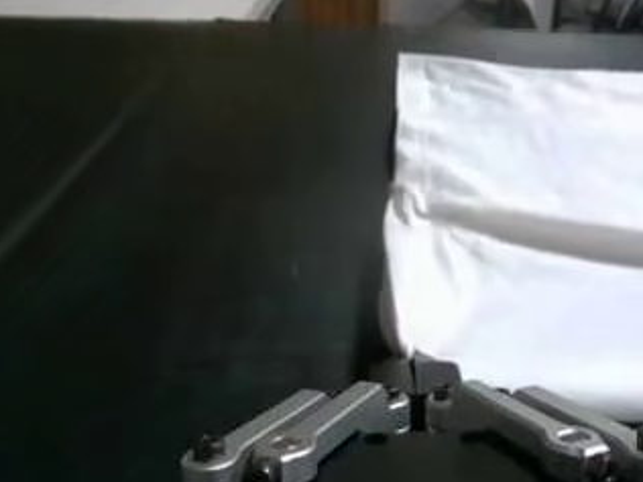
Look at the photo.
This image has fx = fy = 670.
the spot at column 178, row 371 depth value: 24.3 centimetres.
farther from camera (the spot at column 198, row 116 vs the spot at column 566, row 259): The spot at column 198, row 116.
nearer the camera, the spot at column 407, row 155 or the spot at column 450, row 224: The spot at column 450, row 224.
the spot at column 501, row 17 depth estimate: 336.4 centimetres.
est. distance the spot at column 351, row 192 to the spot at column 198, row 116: 13.6 centimetres.
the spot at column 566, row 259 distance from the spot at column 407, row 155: 11.3 centimetres.
